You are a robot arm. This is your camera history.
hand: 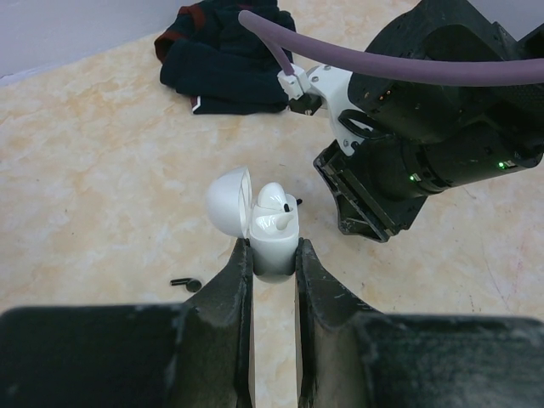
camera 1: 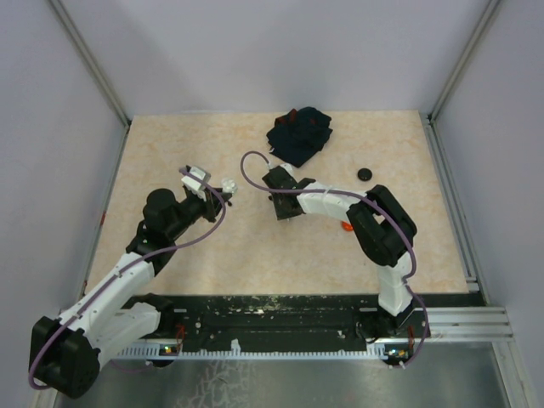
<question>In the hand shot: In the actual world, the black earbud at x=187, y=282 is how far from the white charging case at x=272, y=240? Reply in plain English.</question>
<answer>Taking depth into account, the black earbud at x=187, y=282 and the white charging case at x=272, y=240 are 0.237m apart.</answer>
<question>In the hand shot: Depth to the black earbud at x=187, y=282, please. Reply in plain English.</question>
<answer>From where the picture was taken, the black earbud at x=187, y=282 is about 0.335m away.</answer>
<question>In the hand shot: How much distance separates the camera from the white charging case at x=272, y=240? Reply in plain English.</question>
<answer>The distance between the lens and the white charging case at x=272, y=240 is 0.125m.</answer>
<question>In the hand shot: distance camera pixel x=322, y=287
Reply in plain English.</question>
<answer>The depth of pixel x=322, y=287 is 0.094m.</answer>
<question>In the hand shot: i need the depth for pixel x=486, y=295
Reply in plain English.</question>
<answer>The depth of pixel x=486, y=295 is 0.352m.</answer>
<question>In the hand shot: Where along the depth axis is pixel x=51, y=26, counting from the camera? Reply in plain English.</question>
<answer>The camera depth at pixel x=51, y=26 is 0.460m.</answer>
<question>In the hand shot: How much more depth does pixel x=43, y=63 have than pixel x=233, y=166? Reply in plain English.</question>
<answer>Taking pixel x=233, y=166 as the reference, pixel x=43, y=63 is farther away by 0.068m.</answer>
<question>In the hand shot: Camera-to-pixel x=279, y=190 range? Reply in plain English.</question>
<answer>In camera coordinates, pixel x=279, y=190 has a depth of 0.151m.</answer>
